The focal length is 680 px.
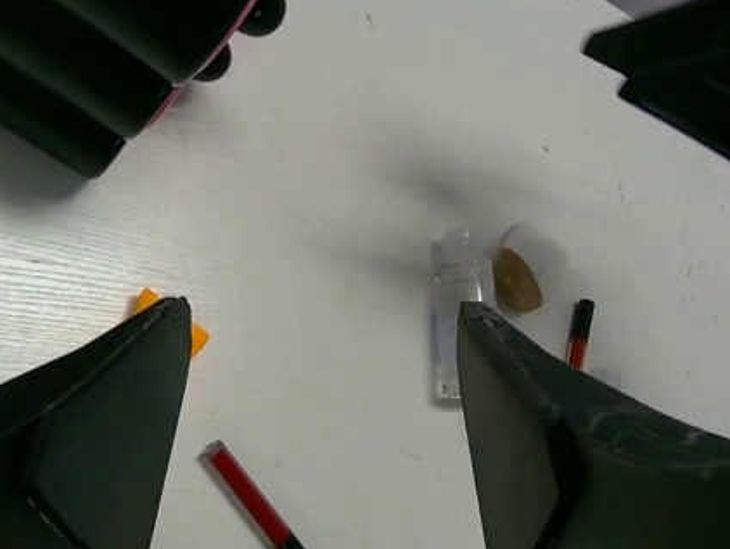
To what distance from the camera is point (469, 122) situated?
0.555m

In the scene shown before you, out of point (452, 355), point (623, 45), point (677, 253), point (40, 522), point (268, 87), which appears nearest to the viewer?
point (40, 522)

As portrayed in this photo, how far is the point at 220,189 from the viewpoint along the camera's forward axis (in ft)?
1.332

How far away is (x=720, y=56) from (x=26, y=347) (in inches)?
13.63

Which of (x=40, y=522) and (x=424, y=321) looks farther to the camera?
(x=424, y=321)

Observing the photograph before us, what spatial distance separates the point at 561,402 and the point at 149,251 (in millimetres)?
318

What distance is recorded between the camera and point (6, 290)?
12.79 inches

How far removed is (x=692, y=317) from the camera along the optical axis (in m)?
0.704

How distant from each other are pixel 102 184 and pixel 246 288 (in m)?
0.100

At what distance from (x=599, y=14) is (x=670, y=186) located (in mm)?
199

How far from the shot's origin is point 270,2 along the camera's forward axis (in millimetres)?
326

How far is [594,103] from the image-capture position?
0.676 meters

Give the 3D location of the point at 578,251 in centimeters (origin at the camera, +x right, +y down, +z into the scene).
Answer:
(19.0, -2.0, 60.8)

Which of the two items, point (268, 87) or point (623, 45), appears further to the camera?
point (268, 87)

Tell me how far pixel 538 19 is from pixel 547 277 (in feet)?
0.853

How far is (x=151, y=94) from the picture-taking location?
27.4 cm

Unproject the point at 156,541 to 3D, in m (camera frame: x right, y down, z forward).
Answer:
(-0.105, 0.134, 0.346)

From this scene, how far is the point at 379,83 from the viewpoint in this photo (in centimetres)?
50.3

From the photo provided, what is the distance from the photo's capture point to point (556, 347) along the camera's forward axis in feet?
1.848

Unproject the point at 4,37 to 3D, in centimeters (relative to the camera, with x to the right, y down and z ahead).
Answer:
(-14.3, -9.4, 25.9)

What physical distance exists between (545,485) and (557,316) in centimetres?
50.8

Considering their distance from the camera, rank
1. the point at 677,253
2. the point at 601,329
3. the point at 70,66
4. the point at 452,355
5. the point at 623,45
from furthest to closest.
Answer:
1. the point at 677,253
2. the point at 601,329
3. the point at 452,355
4. the point at 623,45
5. the point at 70,66

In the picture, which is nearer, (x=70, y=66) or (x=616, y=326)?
(x=70, y=66)
